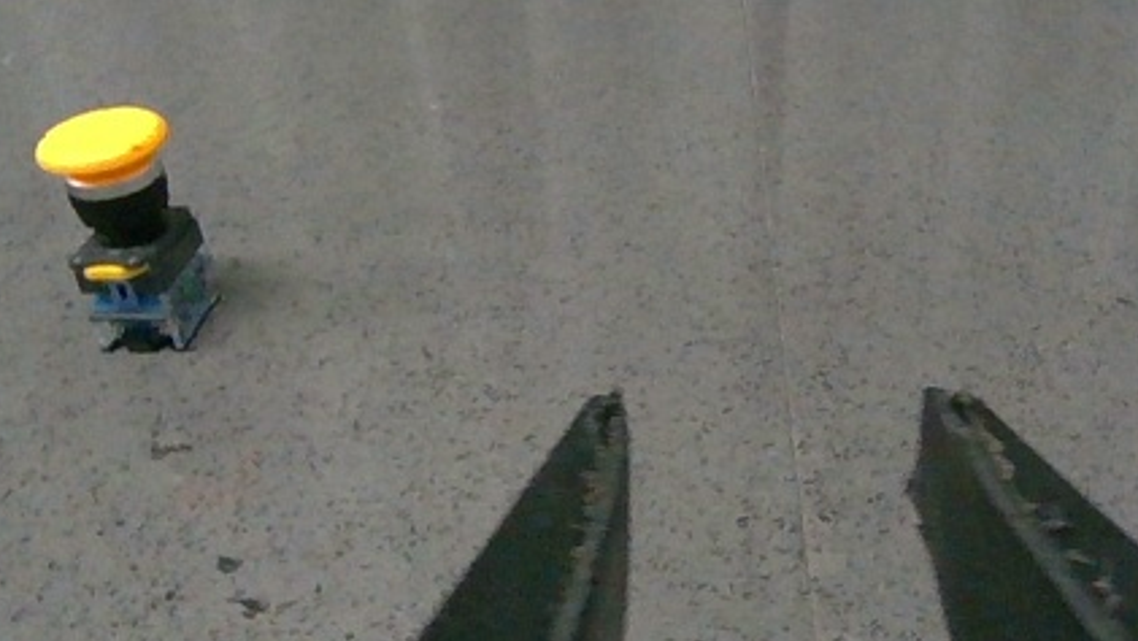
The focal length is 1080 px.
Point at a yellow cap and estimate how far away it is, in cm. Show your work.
Location: (104, 144)
Endpoints: (39, 144), (163, 144)
Size in the image = 163 - 39 = 124 px
Real size ≈ 3.7 cm
Depth = focal length × real size / size in the image = 1080 × 3.7 / 124 = 32.2 cm
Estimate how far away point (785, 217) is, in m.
0.43
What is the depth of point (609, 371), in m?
0.35
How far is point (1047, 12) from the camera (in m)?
0.63
